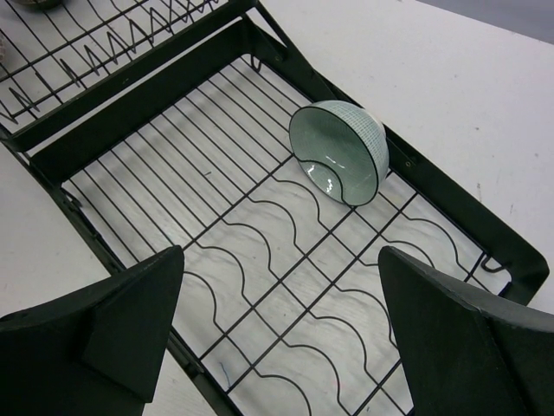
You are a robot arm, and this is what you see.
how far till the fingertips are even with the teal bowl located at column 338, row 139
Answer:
19.0 centimeters
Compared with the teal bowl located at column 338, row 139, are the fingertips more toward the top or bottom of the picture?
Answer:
bottom
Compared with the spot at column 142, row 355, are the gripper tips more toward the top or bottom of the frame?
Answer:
top
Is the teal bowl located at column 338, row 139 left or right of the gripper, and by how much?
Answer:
right: 5.4 centimeters
